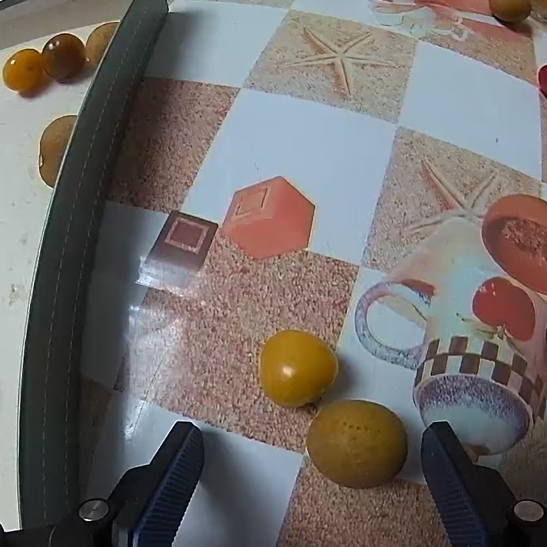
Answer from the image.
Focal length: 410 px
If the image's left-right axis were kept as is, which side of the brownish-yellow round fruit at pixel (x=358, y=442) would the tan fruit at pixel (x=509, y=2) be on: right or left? right
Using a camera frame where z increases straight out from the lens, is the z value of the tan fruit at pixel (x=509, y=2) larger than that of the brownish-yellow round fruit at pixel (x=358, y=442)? yes
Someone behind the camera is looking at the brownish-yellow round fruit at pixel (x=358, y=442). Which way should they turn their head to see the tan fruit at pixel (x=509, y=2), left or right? right
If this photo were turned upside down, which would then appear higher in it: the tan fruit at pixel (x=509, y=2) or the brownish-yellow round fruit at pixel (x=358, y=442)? the brownish-yellow round fruit
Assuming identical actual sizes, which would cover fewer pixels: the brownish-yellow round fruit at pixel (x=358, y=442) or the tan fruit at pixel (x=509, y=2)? the tan fruit
